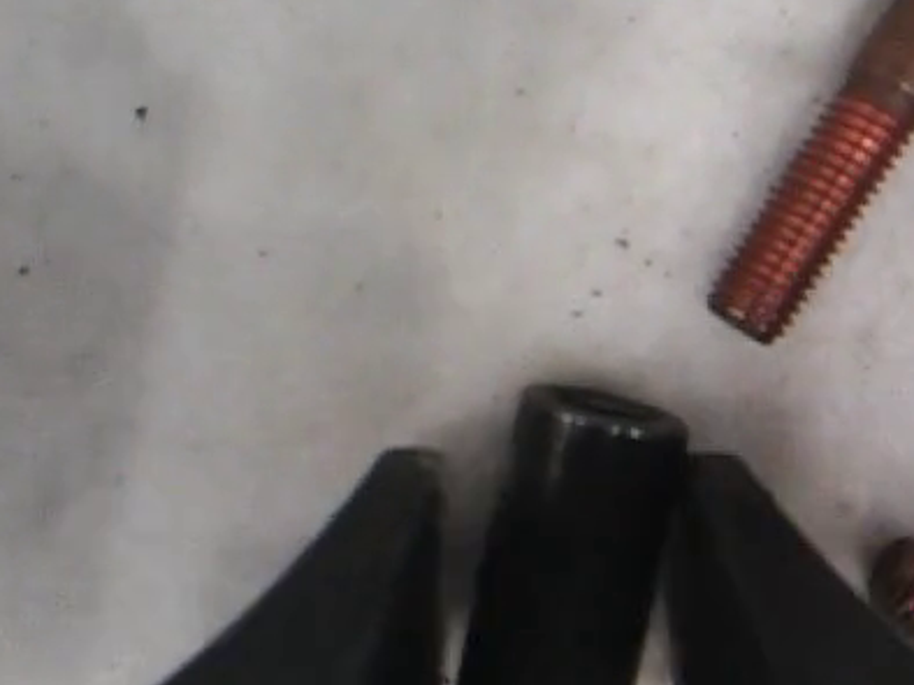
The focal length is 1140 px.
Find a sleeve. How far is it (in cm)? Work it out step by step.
Position in the image: (567, 572)
Opposite edges: (481, 560), (652, 601)
Size in the image = sqrt((652 - 481)**2 + (601 - 560)**2) = 176 px
True size ~ 1.8 cm
Depth = focal length * true size / size in the image = 1140 * 1.8 / 176 = 11.7 cm
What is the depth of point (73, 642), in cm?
12.5
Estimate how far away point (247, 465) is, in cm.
12.5
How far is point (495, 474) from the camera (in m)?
0.13
